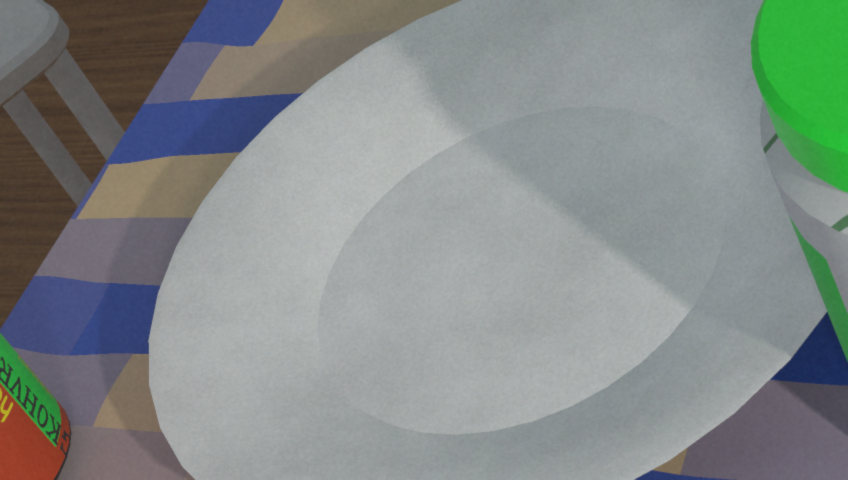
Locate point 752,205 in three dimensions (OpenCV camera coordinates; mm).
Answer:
(79, -8, 454)

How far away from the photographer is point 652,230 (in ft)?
1.53

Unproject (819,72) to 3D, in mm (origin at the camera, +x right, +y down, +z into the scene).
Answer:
(69, -29, 330)

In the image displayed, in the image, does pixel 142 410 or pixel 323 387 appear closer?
pixel 323 387

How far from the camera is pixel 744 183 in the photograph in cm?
46.2

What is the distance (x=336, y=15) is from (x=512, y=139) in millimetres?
110

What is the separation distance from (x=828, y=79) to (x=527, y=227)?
167 millimetres

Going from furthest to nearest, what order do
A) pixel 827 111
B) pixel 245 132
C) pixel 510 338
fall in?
pixel 245 132 > pixel 510 338 > pixel 827 111

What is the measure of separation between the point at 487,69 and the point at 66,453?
0.512 feet

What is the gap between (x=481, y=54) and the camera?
20.95 inches

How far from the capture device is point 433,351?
0.47 metres

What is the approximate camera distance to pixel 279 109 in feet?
1.89

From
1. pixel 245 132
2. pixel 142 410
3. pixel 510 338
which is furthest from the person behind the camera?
pixel 245 132

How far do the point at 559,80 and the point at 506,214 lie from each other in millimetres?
47

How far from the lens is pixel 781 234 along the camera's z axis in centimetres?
43.8

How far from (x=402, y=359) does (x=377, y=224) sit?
5.4cm

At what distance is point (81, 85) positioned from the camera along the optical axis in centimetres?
166.9

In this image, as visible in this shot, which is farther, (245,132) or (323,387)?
(245,132)

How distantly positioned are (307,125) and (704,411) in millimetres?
177

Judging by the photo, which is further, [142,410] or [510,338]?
[142,410]

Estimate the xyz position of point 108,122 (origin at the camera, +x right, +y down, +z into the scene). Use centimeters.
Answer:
(-28.4, -10.6, 169.9)

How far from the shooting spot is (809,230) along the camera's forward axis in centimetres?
34.2

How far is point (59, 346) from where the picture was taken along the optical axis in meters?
0.54
